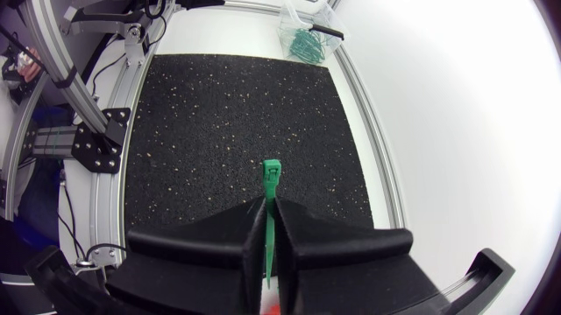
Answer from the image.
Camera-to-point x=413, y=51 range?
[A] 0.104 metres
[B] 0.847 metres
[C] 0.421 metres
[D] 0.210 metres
[C]
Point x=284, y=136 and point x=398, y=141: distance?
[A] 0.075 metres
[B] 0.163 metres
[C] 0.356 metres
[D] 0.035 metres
[C]
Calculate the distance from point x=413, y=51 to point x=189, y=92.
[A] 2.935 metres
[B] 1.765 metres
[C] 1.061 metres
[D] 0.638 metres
[D]
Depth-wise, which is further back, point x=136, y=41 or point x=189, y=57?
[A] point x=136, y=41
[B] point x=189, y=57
[B]
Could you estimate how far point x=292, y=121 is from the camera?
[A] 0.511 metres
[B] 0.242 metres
[A]
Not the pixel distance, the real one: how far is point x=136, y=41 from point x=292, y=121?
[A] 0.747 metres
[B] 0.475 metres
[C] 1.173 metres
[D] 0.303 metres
[B]
